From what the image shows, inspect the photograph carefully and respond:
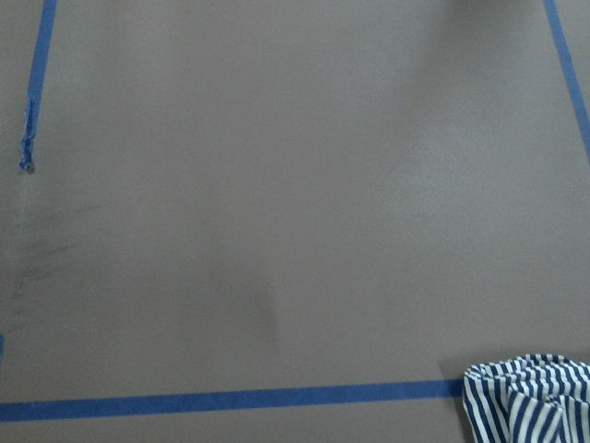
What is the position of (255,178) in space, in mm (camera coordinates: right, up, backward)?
(-27, 31, -289)

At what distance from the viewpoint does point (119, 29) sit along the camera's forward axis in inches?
12.53

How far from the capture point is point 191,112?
30.2cm

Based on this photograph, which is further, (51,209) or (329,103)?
(329,103)

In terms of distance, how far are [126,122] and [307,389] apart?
21.2 centimetres

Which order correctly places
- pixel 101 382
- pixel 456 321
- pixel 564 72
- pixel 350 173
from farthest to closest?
pixel 564 72 → pixel 350 173 → pixel 456 321 → pixel 101 382

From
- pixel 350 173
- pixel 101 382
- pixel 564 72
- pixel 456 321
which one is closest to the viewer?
pixel 101 382

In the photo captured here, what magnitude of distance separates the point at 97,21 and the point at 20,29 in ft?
0.18

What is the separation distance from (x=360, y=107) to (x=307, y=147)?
0.170 ft

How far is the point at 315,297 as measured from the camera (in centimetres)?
26.7

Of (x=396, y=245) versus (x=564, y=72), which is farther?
(x=564, y=72)

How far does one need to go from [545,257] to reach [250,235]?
0.642 ft

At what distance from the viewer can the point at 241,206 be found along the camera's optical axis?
0.926 feet

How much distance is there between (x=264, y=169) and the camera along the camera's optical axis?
0.957 feet

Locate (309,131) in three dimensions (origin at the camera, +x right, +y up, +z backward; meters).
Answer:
(0.010, 0.065, -0.303)

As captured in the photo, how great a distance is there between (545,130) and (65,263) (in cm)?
34.2

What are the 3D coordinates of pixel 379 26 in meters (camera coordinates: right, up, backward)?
(0.066, 0.155, -0.336)

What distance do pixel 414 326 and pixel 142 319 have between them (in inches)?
6.50

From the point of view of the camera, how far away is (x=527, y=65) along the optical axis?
0.33m

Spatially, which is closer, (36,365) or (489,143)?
(36,365)

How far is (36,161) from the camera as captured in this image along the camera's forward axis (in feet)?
0.93

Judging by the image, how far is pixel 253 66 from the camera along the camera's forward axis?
31.7cm

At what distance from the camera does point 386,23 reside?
338mm
